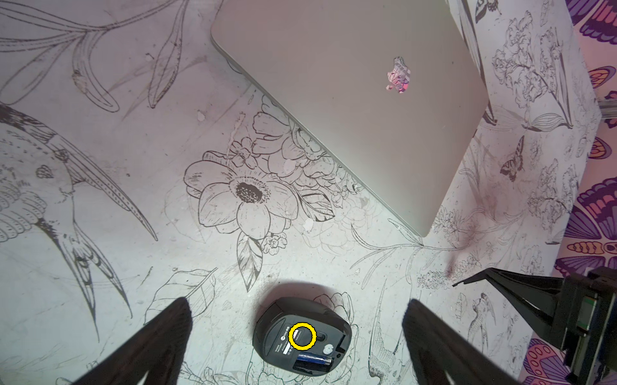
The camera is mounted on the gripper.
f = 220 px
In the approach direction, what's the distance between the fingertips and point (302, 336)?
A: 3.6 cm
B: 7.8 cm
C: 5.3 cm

C

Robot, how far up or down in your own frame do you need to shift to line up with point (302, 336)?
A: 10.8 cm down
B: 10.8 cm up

A

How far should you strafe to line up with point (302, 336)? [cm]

0.4 cm right

